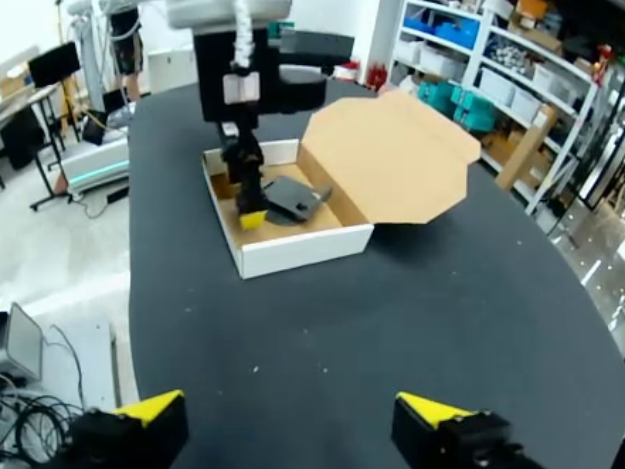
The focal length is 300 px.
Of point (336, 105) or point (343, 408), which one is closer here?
point (343, 408)

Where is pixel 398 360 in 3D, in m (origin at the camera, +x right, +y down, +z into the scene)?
(0.081, 0.111, 0.245)

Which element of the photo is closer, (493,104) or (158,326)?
(158,326)

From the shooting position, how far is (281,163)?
43.9cm

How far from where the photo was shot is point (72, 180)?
1329mm

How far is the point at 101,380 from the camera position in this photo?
698 mm

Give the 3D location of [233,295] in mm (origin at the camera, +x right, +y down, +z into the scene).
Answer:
(-75, 57, 268)

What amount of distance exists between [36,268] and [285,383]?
1625 mm

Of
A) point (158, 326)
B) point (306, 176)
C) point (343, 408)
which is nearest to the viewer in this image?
point (343, 408)

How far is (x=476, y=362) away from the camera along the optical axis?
0.832ft

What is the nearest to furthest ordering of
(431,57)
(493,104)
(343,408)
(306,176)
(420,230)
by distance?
1. (343,408)
2. (420,230)
3. (306,176)
4. (493,104)
5. (431,57)

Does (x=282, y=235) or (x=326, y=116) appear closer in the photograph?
(x=282, y=235)

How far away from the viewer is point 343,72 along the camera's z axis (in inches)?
135.48

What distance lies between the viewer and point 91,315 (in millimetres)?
929

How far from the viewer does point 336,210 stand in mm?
368

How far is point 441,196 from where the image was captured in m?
0.300

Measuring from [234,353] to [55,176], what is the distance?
8.027 feet

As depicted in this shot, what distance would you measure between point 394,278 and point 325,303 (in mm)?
89

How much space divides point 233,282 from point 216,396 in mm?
113

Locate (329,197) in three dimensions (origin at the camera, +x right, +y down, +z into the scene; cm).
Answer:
(2.2, -4.7, 37.8)

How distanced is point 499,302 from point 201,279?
35.4 centimetres

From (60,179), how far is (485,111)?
3.456m

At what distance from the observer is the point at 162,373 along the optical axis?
0.658 ft
